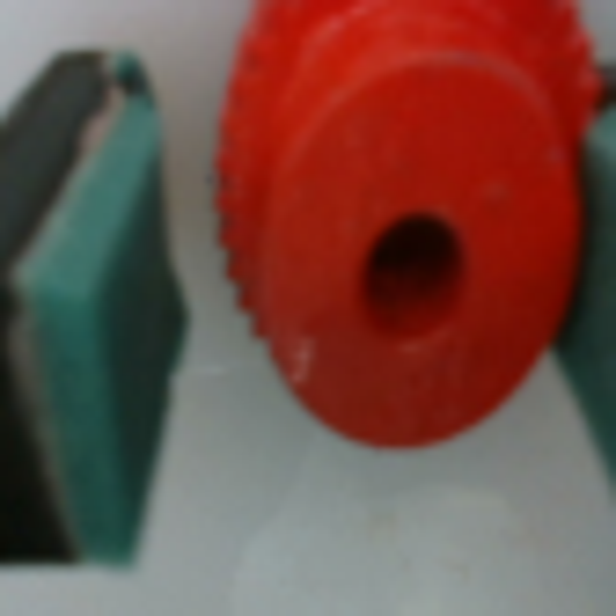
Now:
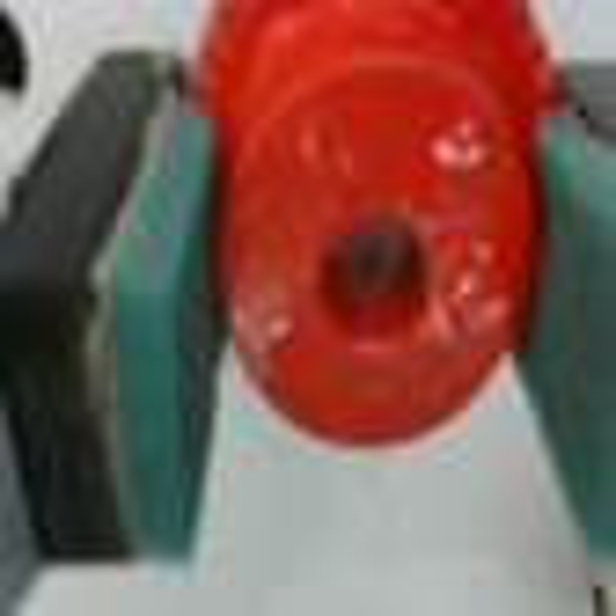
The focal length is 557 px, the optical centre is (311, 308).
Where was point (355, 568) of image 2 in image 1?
[202, 601]
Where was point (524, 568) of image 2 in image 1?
out of view
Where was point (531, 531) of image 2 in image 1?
[399, 596]
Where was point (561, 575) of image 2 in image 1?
out of view
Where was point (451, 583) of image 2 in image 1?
out of view
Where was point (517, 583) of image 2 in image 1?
out of view
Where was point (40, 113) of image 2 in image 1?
out of view
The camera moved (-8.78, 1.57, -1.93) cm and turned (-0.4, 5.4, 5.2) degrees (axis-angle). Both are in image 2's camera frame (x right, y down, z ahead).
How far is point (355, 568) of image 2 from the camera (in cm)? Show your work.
Same point in image 1: (202, 601)
Lens distortion: too large to triangulate
Depth: about 27.0 cm
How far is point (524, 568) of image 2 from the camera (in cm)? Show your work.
Same point in image 1: out of view, so can't triangulate
Depth: about 28.6 cm
